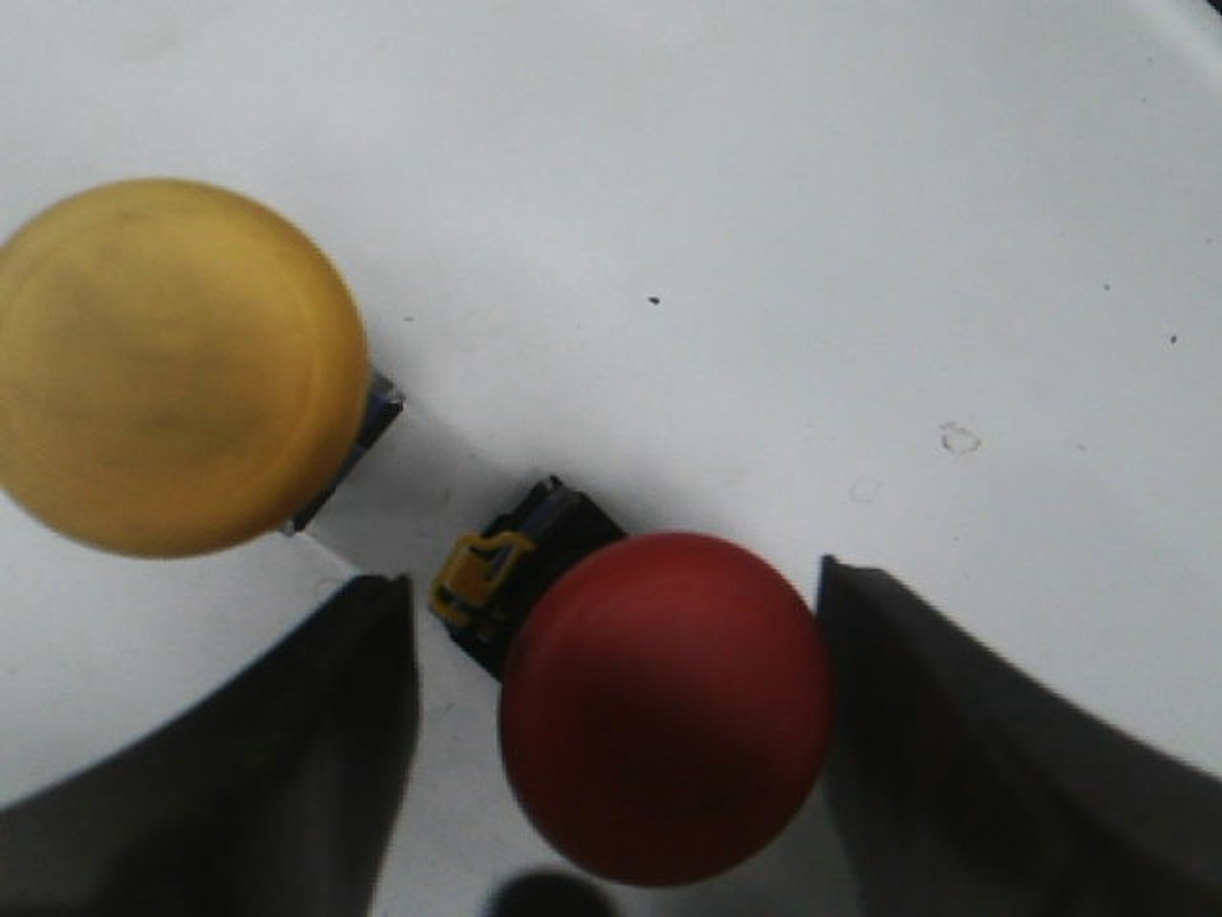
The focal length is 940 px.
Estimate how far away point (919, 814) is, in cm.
8.9
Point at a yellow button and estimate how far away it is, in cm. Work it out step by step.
Pixel: (184, 362)
Endpoints: (184, 182), (184, 553)
Apparent size = 553 - 182 = 371 px
Physical size ~ 3.7 cm
Distance from the camera = focal length * physical size / apparent size = 940 * 3.7 / 371 = 9.4 cm
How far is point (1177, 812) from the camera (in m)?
0.062
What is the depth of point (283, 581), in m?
0.167
